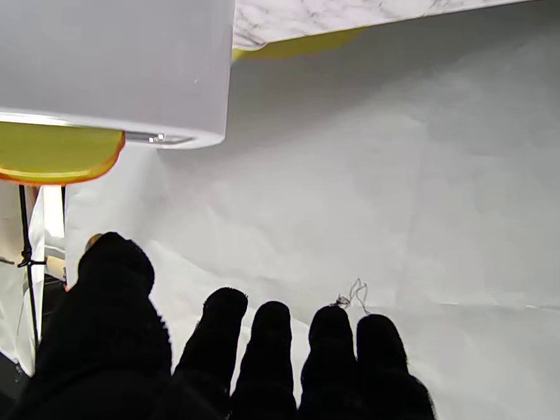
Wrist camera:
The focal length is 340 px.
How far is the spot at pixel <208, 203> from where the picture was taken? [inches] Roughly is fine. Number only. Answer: 31
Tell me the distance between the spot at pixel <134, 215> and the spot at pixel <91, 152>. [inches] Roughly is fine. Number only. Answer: 30
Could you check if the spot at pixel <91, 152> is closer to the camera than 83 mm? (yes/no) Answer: No.
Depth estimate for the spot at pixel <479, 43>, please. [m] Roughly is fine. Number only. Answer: 0.53
